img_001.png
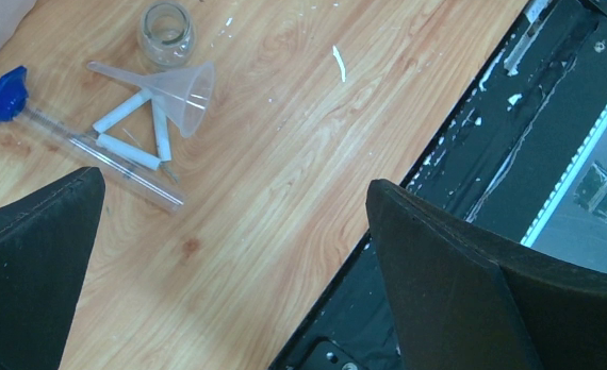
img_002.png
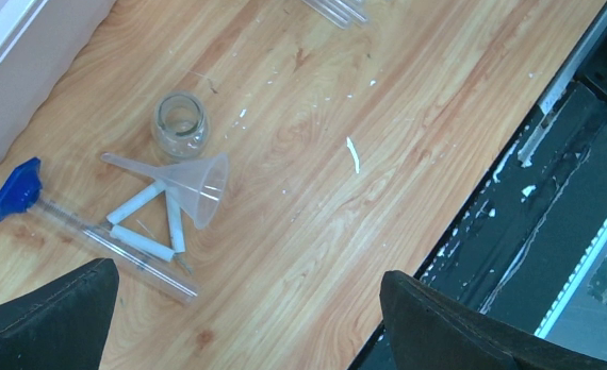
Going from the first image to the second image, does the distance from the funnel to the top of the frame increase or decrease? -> Increase.
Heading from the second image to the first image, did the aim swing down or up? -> Down.
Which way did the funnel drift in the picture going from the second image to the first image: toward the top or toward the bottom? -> Toward the top.
